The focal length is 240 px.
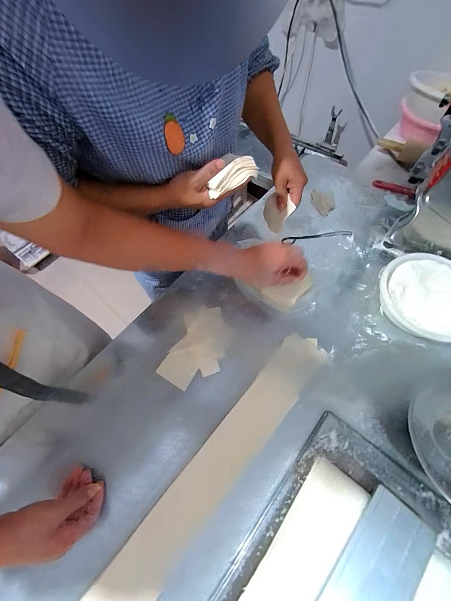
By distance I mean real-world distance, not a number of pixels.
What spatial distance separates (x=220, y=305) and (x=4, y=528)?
0.476m

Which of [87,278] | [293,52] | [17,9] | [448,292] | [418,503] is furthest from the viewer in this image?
[87,278]

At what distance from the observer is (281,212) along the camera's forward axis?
53.2cm

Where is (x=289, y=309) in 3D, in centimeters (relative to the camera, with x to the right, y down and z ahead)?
(14.5, 2.1, 54.5)

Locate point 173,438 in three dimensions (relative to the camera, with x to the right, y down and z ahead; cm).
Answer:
(-9.8, 26.2, 45.3)

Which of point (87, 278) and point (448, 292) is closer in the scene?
point (448, 292)

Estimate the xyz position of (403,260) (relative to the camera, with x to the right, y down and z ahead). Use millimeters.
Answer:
(398, -90, 537)

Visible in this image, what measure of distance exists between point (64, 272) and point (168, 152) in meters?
1.600

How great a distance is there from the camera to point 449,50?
97.1 cm

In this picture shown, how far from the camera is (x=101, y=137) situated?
0.298 meters

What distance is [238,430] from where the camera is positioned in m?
0.460

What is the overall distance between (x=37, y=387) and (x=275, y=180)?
1.966 ft

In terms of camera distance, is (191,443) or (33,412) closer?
(191,443)

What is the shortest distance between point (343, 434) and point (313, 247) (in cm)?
42.7

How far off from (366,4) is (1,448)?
167.5 cm

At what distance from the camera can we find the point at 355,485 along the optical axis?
15.17 inches

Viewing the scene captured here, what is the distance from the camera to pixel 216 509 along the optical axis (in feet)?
1.349

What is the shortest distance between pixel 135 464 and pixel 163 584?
169 mm

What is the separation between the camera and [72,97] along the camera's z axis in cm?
25.2

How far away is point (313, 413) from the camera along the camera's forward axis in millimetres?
449

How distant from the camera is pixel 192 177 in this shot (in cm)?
38.5

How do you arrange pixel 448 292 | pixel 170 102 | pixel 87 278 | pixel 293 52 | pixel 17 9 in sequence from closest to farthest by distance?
pixel 17 9 → pixel 170 102 → pixel 448 292 → pixel 293 52 → pixel 87 278

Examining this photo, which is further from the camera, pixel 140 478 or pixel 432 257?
pixel 432 257
